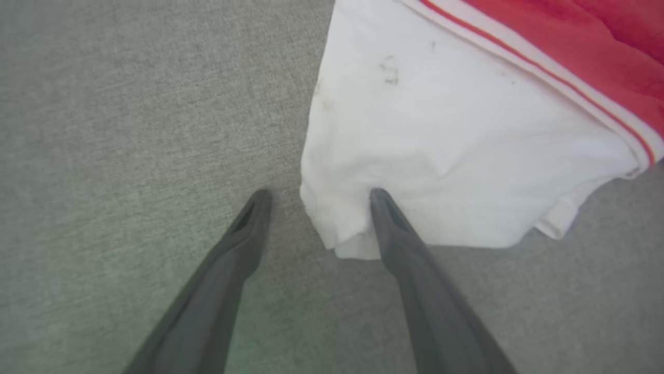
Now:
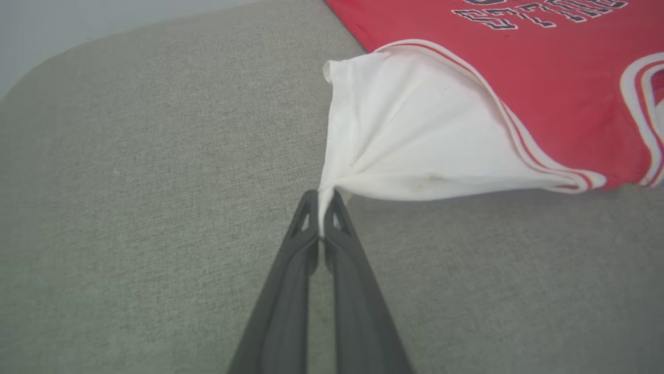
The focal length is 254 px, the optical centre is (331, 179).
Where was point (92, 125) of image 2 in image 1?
out of view
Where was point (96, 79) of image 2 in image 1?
out of view
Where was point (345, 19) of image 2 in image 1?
out of view
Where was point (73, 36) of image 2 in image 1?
out of view
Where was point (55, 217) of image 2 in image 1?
out of view
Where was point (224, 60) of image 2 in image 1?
out of view
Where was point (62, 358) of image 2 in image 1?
out of view
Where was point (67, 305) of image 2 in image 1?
out of view
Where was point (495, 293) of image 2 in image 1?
out of view
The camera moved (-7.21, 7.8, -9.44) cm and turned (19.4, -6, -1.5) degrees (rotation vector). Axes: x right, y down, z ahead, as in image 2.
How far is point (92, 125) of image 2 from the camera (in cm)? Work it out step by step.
Match in image 1: out of view, so can't triangulate
Depth ≈ 21.0 cm
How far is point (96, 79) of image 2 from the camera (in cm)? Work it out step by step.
Match in image 1: out of view, so can't triangulate
Depth ≈ 25.0 cm
